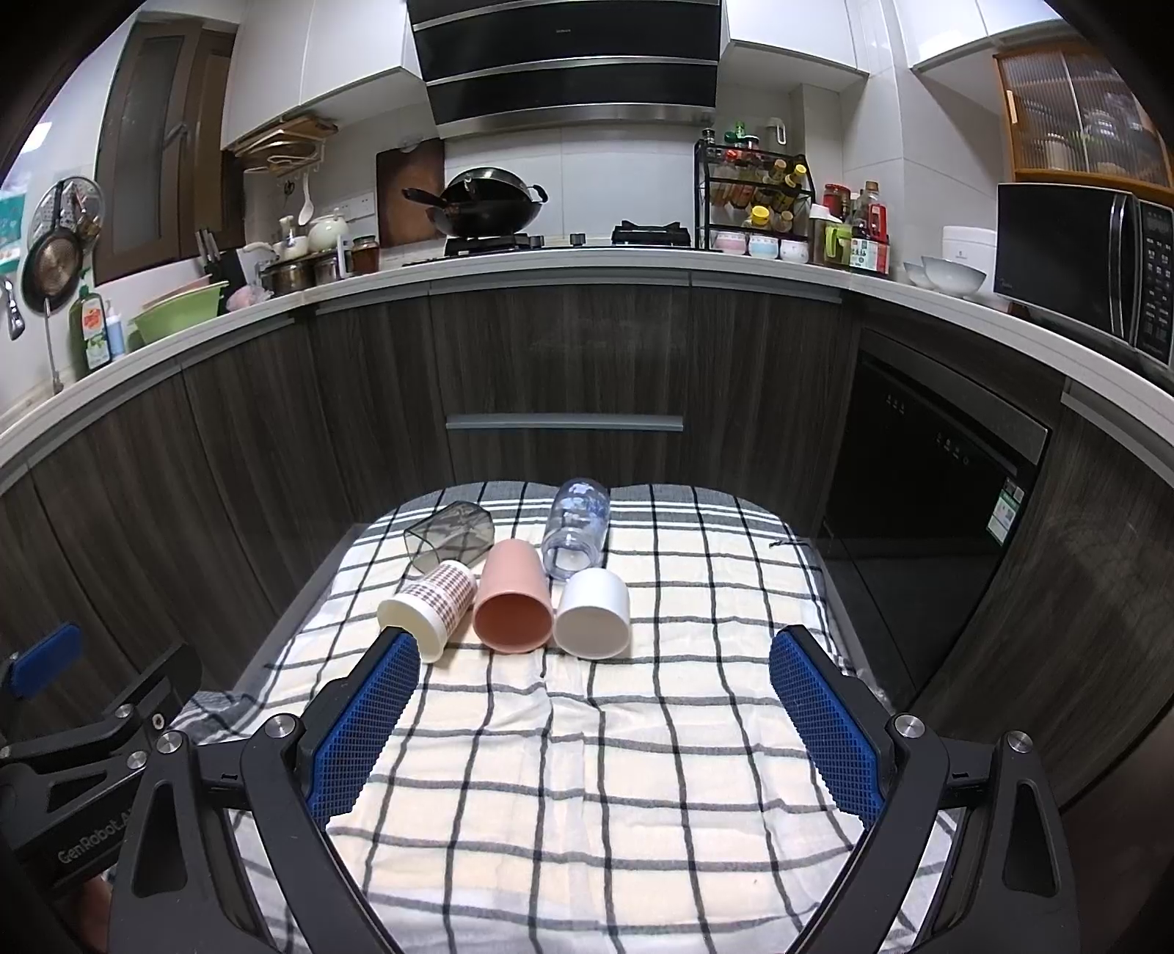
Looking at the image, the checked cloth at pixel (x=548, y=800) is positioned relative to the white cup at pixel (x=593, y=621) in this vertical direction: down.
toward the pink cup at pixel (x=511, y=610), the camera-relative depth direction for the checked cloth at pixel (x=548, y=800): farther
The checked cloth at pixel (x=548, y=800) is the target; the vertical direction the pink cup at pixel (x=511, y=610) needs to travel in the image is down.
